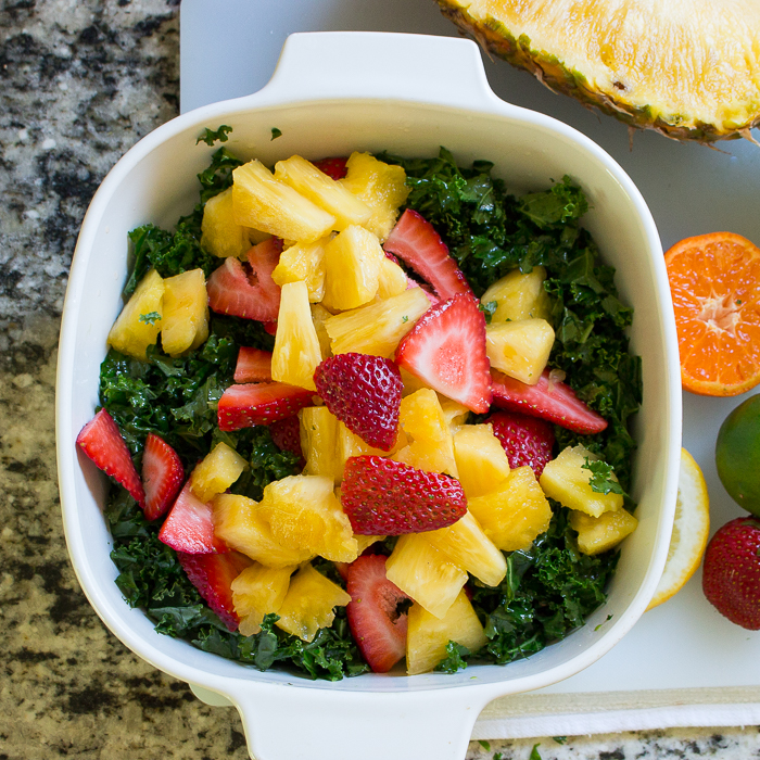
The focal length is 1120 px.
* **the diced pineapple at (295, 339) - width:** 0.6 in.
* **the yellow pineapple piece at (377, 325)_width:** 0.8 in.
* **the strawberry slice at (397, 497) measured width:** 1.0 in.
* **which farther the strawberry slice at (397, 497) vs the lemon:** The lemon.
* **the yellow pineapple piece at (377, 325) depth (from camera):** 15.5 in.
